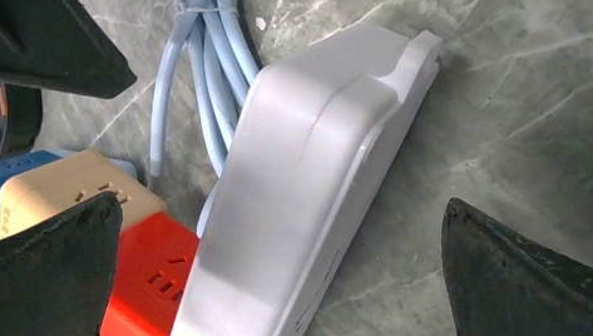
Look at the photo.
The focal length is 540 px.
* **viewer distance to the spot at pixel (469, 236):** 12.5cm
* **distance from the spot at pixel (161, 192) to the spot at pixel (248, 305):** 21.4cm
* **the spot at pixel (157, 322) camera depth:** 21.2cm
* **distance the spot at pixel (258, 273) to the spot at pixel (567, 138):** 9.2cm
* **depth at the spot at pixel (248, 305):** 14.3cm
